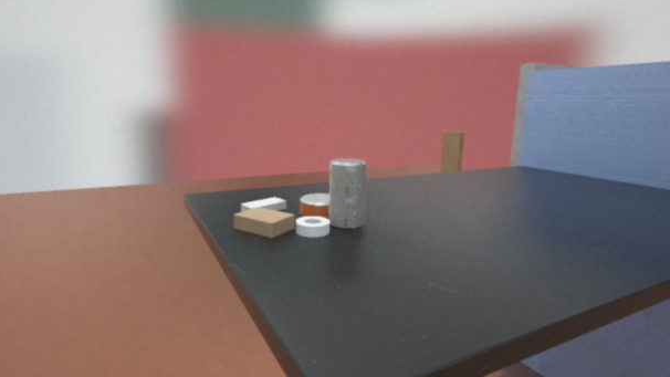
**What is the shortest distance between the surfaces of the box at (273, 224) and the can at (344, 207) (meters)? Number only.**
0.067

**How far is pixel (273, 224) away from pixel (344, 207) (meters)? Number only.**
0.131

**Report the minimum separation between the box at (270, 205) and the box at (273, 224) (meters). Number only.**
0.029

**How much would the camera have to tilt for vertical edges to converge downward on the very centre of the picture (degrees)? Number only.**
78

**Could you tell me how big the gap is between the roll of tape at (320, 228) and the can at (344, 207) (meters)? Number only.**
0.013

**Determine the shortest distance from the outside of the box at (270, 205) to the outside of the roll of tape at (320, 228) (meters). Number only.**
0.118

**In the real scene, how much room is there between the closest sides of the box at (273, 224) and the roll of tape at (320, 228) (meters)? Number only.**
0.007

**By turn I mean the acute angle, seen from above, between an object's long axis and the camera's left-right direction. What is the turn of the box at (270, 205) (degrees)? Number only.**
47

